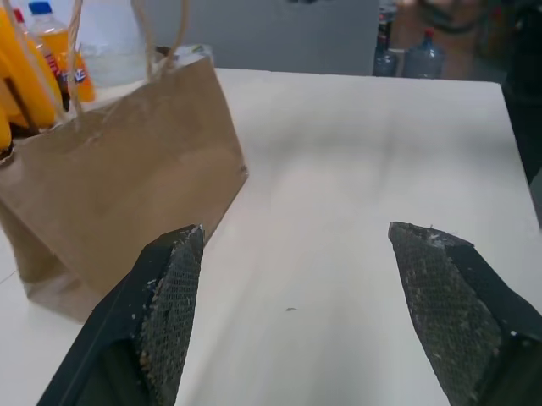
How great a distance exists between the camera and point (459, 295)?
0.067 metres

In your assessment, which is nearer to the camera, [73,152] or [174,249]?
[174,249]

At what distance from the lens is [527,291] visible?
22.5 centimetres

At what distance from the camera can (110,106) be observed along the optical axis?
0.222 meters

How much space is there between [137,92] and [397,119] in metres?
0.343

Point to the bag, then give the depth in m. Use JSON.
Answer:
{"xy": [118, 170], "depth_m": 0.224}

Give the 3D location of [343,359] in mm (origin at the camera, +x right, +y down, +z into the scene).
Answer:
(44, 94, 198)

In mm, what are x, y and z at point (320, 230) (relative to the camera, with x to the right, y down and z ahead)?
(44, 23, 289)

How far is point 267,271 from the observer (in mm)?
255

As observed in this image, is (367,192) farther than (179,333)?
Yes

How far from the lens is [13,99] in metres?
0.410

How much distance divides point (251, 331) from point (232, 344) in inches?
0.56

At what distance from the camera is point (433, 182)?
0.332 m

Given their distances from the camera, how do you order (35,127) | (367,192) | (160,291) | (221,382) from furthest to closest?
(35,127)
(367,192)
(221,382)
(160,291)

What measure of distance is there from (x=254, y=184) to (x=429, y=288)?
0.914ft

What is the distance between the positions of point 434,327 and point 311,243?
7.92 inches

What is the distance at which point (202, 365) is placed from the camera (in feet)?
0.653

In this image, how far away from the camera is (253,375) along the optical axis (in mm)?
193
